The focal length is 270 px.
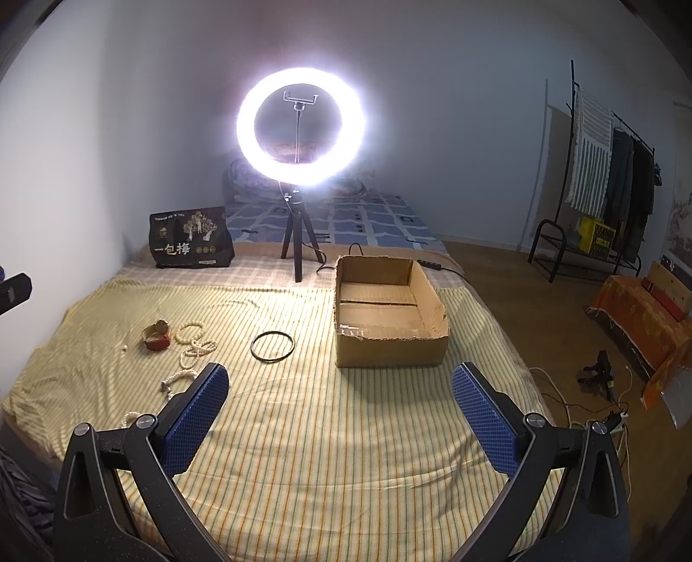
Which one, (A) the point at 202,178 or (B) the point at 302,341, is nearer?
(B) the point at 302,341

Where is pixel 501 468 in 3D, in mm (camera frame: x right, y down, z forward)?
(50, 57, 57)

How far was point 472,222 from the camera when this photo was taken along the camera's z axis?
182.0 cm

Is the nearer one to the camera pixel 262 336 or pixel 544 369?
pixel 262 336

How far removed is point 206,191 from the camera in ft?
3.559

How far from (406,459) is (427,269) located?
1.688 ft

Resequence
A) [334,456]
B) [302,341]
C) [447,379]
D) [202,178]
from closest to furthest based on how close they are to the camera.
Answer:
[334,456], [447,379], [302,341], [202,178]

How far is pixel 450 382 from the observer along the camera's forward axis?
1.159 ft

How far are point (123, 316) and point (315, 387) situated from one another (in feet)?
1.415

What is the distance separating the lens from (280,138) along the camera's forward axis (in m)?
0.488

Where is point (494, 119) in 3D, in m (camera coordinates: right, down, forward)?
(1.114, -1.212, 1.392)

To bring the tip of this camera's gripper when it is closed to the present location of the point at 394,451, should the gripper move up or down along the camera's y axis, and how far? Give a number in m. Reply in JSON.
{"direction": "down", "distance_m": 0.152}

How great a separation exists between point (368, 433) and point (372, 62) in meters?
1.937

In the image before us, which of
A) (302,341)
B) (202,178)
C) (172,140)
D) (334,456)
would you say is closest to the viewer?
(334,456)

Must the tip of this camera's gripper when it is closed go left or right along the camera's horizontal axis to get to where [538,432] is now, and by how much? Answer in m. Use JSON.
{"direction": "right", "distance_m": 0.059}

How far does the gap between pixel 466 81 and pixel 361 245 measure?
159.3cm

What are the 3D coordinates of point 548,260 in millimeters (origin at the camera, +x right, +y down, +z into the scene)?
(1757, -231, 1733)

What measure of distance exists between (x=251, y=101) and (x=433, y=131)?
151.3 cm

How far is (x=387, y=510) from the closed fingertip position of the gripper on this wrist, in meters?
0.207

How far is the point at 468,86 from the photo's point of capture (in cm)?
129.4

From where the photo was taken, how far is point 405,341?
13.37 inches

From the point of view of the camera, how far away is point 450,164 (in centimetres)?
161.6

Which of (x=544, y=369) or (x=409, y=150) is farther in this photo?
(x=409, y=150)

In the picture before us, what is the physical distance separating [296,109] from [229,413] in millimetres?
549

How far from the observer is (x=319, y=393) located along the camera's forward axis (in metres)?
0.333

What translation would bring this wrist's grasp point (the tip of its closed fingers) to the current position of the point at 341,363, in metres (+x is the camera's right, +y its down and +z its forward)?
(0.000, 0.072, 0.240)

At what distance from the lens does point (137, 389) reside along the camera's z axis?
0.947 ft
